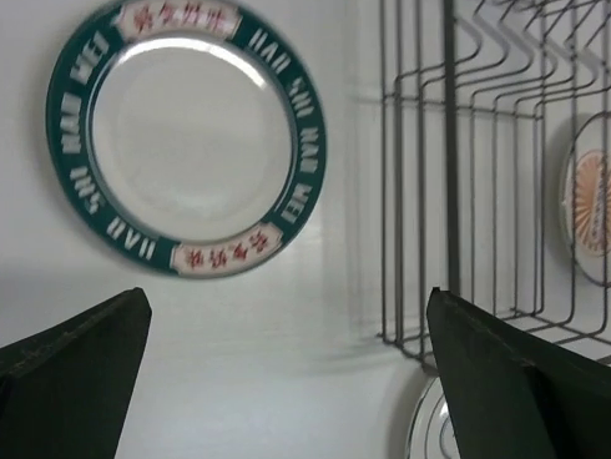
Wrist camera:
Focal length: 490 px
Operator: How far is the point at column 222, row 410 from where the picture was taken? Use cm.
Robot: 33.0 cm.
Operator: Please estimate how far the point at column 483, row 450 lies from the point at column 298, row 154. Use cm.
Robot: Close to 27.3 cm.
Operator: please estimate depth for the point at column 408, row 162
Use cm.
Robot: Around 41.5 cm.
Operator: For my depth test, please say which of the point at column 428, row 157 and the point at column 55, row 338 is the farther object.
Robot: The point at column 428, row 157, by depth.
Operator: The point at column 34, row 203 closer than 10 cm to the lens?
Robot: No
